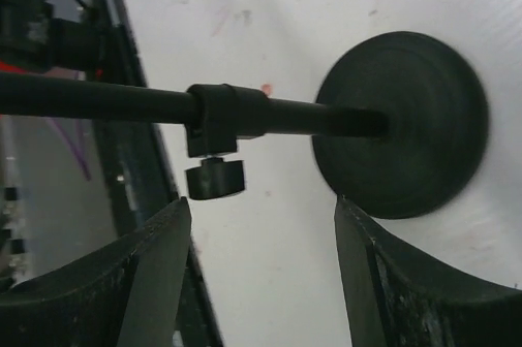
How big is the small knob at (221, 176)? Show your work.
Actual size: about 2.3 cm
Endpoints: (187, 182), (243, 173)
Apparent size = sqrt((243 - 187)^2 + (182 - 173)^2) = 57 px
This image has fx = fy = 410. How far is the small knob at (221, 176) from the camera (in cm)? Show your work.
Distance = focal length * actual size / apparent size = 410 * 2.3 / 57 = 16.5 cm
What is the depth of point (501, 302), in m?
0.042
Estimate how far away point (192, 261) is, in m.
0.412
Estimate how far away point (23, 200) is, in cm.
81.4
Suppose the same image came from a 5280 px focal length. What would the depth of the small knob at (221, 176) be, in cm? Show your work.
Distance = focal length * actual size / apparent size = 5280 * 2.3 / 57 = 213.1 cm
